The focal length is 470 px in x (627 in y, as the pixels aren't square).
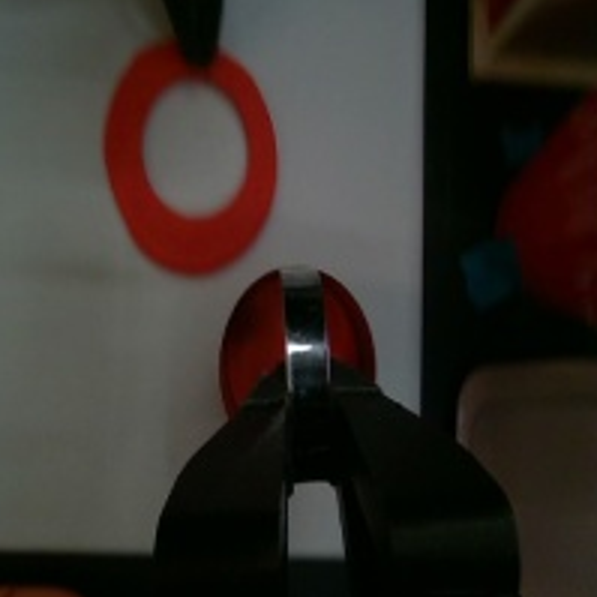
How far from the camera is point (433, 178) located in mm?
238

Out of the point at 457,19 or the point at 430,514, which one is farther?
the point at 457,19

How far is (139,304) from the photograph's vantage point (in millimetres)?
214

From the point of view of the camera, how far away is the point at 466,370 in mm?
234

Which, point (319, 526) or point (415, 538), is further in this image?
point (319, 526)

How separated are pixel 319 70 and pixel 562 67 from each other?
0.419 ft

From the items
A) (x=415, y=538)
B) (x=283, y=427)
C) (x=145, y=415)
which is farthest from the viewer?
(x=145, y=415)

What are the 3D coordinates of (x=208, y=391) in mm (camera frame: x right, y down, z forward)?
(-42, 32, 214)

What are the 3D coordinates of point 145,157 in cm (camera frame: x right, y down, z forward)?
(-7.2, -5.0, 22.0)

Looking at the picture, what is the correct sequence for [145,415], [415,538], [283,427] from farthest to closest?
1. [145,415]
2. [283,427]
3. [415,538]

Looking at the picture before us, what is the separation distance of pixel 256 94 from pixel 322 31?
39mm

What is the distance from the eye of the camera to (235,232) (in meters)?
0.22

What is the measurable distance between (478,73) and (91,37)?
0.626 feet

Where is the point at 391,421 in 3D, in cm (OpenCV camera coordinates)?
(2.0, 1.9, 9.9)

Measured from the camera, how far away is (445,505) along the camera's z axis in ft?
0.24

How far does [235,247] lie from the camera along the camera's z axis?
0.22 meters

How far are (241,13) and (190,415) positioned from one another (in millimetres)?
144

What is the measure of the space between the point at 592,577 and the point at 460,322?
0.378ft

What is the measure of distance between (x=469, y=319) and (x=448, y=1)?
121 mm

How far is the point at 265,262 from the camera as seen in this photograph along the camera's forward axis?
0.723 feet

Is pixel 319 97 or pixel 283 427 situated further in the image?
pixel 319 97

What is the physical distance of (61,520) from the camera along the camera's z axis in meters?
0.20

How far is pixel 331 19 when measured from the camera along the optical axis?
0.756 feet
